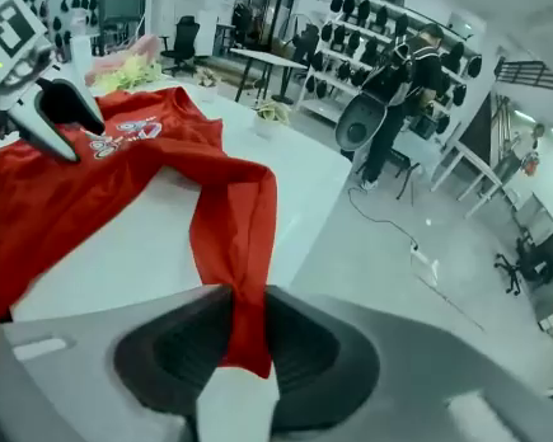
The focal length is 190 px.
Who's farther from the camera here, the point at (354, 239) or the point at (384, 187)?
the point at (384, 187)
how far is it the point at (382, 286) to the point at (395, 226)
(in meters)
0.69 m
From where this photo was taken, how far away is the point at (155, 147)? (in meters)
0.21 m
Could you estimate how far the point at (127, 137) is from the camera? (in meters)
0.25 m
